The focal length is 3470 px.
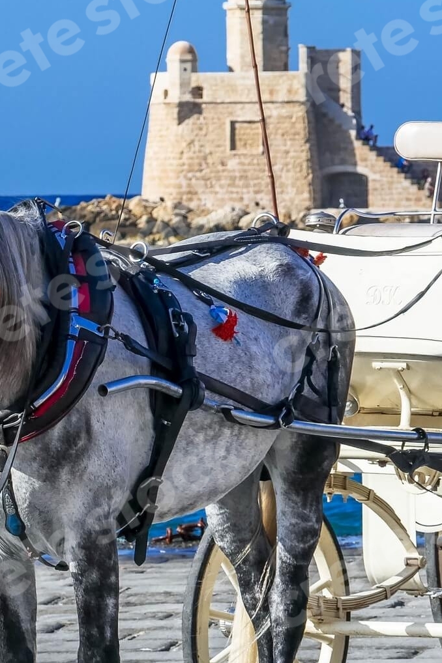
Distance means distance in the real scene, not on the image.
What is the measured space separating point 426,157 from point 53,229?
474 cm

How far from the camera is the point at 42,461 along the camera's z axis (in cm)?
892

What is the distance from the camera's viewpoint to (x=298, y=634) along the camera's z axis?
1060cm

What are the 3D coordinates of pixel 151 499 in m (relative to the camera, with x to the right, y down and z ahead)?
(-0.19, 0.46, 9.40)

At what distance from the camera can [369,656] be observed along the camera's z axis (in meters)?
14.3

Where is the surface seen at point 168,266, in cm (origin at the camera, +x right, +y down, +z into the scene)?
(-16, -19, 1030)

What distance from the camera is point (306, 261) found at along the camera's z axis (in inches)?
442

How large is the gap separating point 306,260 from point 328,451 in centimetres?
71

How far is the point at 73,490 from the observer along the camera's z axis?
29.4ft

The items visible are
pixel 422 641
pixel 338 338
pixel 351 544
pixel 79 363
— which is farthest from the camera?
pixel 351 544

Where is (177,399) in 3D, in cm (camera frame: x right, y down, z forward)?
(-12, 18, 940)

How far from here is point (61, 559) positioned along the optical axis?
9.17 m

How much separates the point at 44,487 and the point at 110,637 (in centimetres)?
44

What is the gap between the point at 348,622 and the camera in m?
11.4

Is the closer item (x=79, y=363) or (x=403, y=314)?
(x=79, y=363)

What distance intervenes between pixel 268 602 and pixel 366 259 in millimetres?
1559

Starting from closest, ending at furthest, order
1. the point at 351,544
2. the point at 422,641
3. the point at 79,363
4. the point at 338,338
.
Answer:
1. the point at 79,363
2. the point at 338,338
3. the point at 422,641
4. the point at 351,544

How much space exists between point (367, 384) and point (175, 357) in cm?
237

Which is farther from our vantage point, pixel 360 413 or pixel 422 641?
pixel 422 641

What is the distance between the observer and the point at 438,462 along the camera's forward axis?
1092 cm

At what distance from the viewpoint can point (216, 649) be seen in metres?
13.9

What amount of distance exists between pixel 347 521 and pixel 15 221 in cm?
2138

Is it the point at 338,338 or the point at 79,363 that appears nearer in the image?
the point at 79,363
